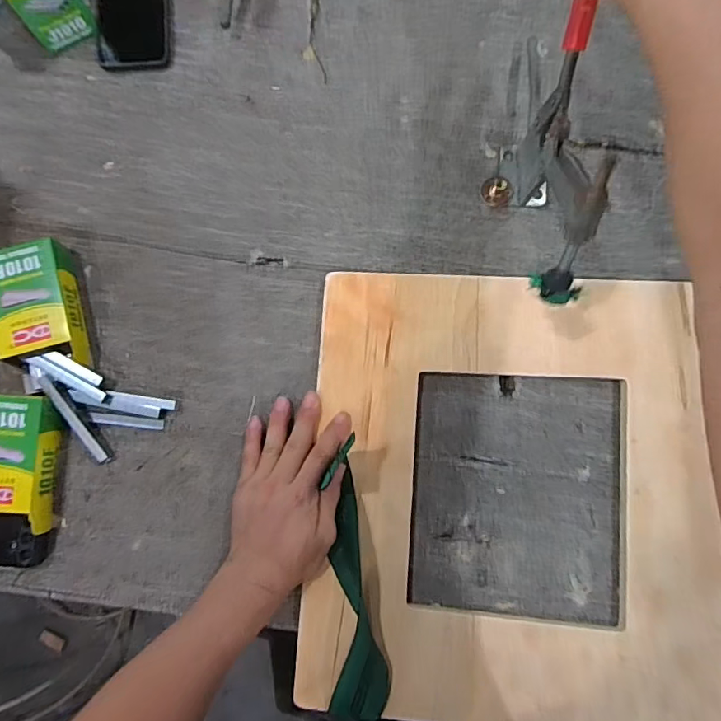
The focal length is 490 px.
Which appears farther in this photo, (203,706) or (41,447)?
(41,447)

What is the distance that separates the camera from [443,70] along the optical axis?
552 mm

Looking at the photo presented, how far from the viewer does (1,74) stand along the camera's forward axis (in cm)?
53.5

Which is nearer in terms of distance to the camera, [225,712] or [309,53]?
[225,712]

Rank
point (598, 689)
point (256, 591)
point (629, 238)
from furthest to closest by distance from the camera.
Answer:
point (629, 238) → point (598, 689) → point (256, 591)

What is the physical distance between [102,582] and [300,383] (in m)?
0.28

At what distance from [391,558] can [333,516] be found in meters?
0.07

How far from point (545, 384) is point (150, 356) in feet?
1.33

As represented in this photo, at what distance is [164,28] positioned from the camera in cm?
54.5

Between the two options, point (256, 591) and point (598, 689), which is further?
point (598, 689)

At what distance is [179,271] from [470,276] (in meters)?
0.30

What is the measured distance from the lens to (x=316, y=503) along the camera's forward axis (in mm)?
440

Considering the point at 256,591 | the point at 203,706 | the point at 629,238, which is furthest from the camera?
the point at 629,238

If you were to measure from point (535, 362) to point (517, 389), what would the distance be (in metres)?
0.03

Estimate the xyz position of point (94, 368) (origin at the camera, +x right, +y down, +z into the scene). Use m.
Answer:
(-0.271, 0.008, 0.489)

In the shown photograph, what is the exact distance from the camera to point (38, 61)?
21.15 inches

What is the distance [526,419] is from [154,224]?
44.1cm

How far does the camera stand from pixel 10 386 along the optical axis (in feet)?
1.60

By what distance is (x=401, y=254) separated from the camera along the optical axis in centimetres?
52.7

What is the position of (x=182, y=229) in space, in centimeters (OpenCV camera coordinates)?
(-19.1, -14.1, 52.1)

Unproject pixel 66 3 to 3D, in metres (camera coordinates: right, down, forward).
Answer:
(-0.306, -0.371, 0.503)

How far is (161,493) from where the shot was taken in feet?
1.58

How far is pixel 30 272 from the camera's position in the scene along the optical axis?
47.8cm
